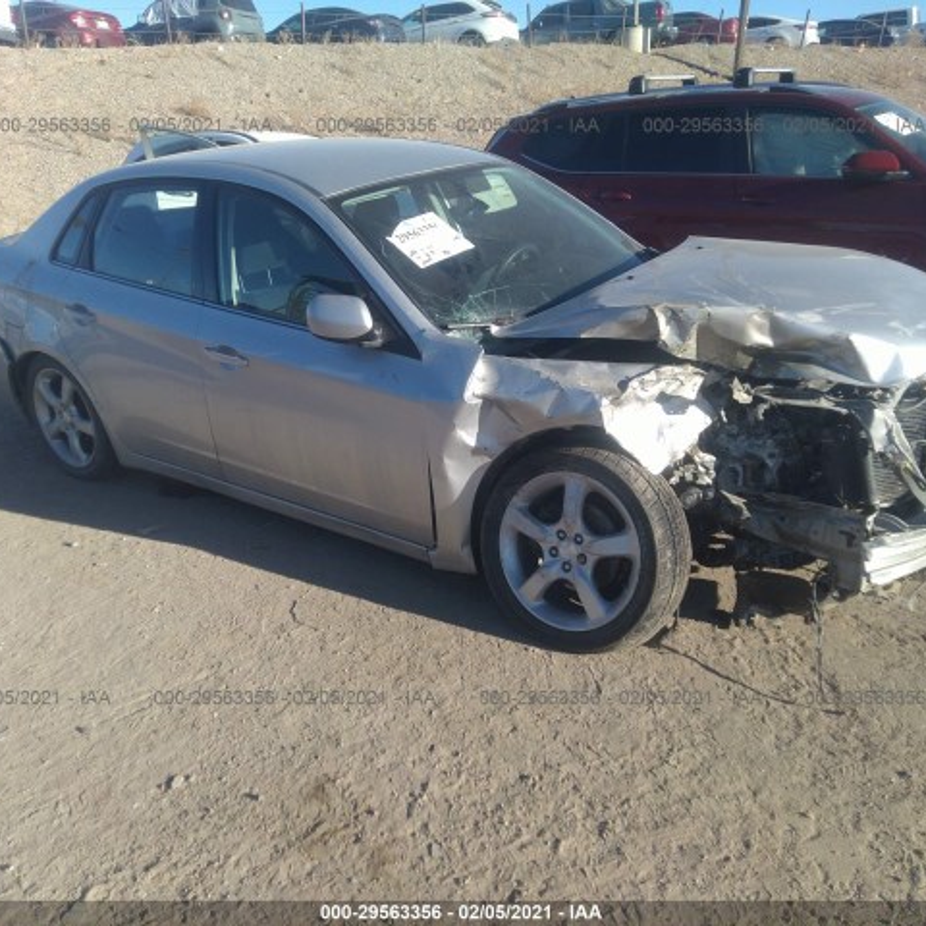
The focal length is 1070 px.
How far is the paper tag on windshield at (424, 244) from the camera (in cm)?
420.7
